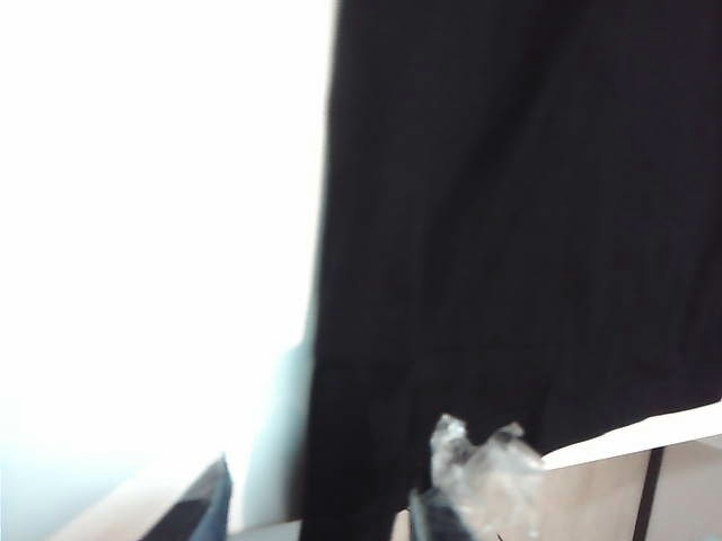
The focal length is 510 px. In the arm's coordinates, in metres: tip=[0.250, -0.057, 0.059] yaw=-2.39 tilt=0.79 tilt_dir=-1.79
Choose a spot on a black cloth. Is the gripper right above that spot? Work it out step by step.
Black cloth: pixel (520, 269)
Where the gripper would land: (220, 407)
Error right in the image ≈ 0.122 m
Error up in the image ≈ 0.030 m
Image right, in the arm's axes = (cos(yaw), sin(yaw)) = (cos(-2.39), sin(-2.39)) = (-0.731, -0.683)
Image up, in the arm's axes = (-sin(yaw), cos(yaw)) = (0.683, -0.731)
Move = error right × image right + error up × image up = 0.122 × (-0.731, -0.683) + 0.030 × (0.683, -0.731) = (-0.069, -0.105) m
New position = tip + move = (0.250, -0.057) + (-0.069, -0.105) = (0.181, -0.162) m
Distance to move = √((-0.069)² + (-0.105)²) = 0.126 m
Lined up (within 0.02 m)? 0.126 ≥ 0.02, so no
